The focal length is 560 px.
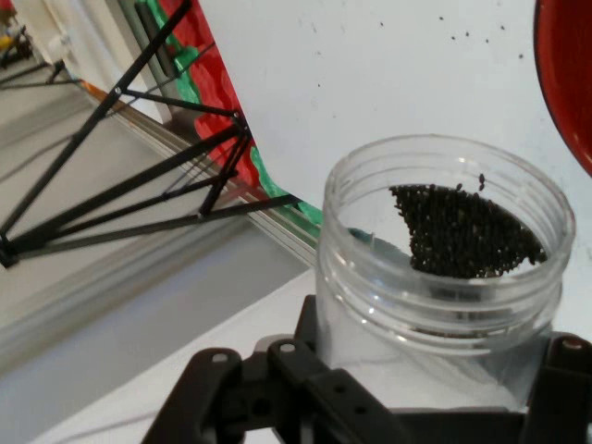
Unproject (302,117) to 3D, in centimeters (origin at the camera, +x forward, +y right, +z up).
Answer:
(64.6, 0.7, 12.1)

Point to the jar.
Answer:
[442, 268]

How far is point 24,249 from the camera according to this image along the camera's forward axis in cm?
84.9

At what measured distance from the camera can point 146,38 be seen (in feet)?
3.947

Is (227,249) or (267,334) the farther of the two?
(227,249)

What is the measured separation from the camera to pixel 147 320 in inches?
39.29

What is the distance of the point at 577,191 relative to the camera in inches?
14.11

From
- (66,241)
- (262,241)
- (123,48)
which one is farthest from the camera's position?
(123,48)

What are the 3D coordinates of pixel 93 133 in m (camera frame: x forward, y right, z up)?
(2.098, -0.751, 0.331)

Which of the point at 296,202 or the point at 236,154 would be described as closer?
the point at 296,202

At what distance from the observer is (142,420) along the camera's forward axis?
0.805m

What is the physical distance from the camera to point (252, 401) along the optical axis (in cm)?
13.0

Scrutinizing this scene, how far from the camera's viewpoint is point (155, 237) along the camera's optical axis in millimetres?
1116

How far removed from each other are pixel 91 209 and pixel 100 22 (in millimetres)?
625

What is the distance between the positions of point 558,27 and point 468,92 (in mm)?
149

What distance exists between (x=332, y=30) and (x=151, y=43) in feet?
1.568

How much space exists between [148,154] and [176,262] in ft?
2.511

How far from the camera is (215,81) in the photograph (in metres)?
1.002
